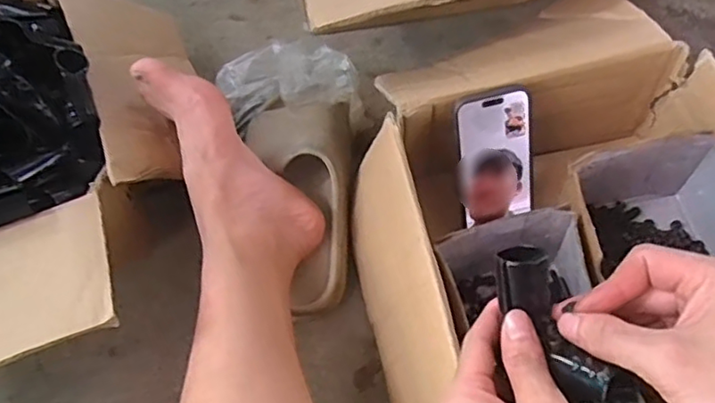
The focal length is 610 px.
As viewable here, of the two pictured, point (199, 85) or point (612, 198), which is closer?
point (199, 85)

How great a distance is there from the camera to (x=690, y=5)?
2.512 ft

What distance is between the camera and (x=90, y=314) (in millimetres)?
431

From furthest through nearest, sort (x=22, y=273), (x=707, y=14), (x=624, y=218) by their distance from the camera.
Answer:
(x=707, y=14), (x=624, y=218), (x=22, y=273)

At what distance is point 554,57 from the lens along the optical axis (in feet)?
1.865

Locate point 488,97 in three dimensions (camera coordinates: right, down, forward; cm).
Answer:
(11.5, -9.2, 54.2)

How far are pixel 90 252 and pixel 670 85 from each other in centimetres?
54.2

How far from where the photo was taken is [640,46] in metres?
0.559

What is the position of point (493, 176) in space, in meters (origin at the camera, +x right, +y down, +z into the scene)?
(0.129, -0.024, 0.582)

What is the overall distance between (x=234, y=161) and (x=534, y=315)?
29.6 cm

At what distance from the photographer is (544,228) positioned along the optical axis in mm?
539

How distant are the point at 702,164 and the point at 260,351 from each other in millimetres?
433

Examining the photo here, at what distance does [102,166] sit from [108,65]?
106 millimetres

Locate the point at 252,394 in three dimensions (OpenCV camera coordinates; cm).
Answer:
(-7.2, 13.3, 42.4)

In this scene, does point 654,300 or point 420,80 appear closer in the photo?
point 654,300

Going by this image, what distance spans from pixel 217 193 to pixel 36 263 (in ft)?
0.487

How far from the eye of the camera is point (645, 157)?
570 mm

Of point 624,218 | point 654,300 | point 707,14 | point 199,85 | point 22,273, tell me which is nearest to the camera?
point 654,300

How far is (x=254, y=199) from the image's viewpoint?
53.6cm

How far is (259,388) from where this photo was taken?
16.92 inches

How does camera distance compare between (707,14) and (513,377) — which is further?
(707,14)

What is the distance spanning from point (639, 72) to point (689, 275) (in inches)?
12.76

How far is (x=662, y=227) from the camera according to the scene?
603mm
